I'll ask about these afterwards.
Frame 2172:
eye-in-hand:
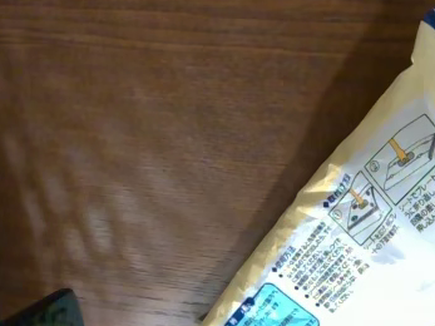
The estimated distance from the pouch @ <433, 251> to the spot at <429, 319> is 38 mm.
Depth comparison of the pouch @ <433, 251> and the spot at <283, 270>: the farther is the spot at <283, 270>.
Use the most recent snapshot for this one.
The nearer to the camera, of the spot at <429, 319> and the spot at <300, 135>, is the spot at <429, 319>.
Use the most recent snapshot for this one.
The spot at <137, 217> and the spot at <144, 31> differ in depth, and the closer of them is the spot at <144, 31>.
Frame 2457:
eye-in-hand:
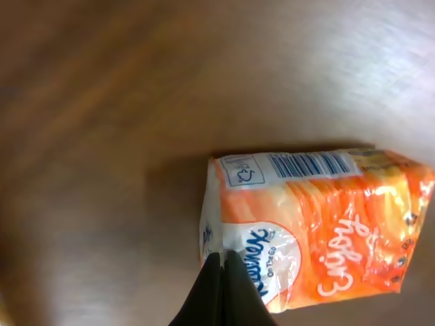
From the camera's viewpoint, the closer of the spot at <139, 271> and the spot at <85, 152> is the spot at <85, 152>.
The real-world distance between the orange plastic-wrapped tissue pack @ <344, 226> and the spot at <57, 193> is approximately 94 mm.
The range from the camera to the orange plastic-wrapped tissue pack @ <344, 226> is 93 mm.
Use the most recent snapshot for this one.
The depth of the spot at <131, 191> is 102 mm.
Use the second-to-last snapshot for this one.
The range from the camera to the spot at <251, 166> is 198 mm.
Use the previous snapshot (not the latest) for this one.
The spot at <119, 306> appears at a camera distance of 267 mm.
